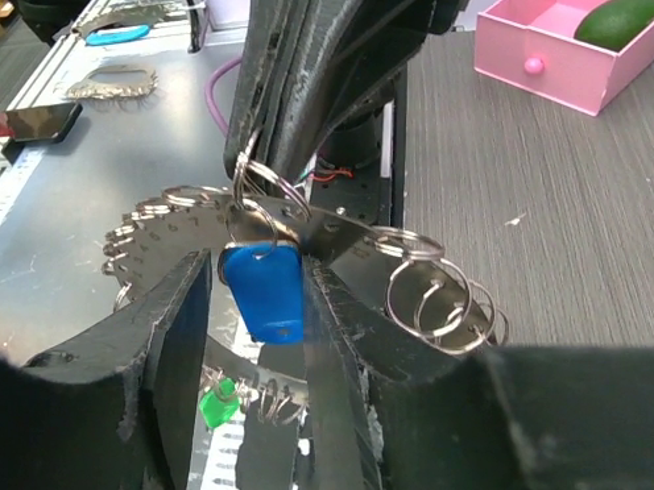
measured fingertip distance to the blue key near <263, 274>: 4 millimetres
